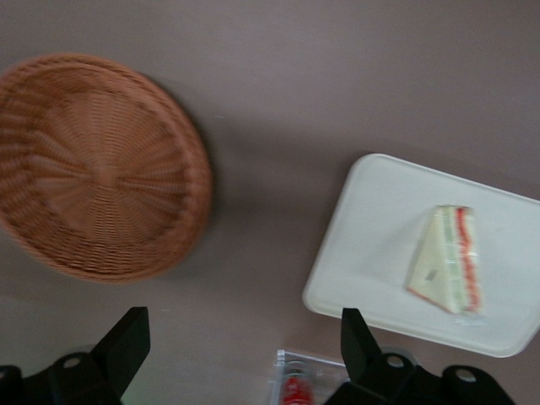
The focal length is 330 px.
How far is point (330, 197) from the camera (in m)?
0.46
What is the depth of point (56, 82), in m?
0.38
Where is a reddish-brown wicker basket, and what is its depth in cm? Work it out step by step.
Pixel: (105, 179)
Edge pixels: (105, 60), (105, 281)
Size in pixels = 281 - 60 = 221 px
True size ≈ 28.6 cm
Distance = focal length · true size / size in pixels = 330 · 28.6 / 221 = 42.7 cm
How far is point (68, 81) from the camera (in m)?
0.39
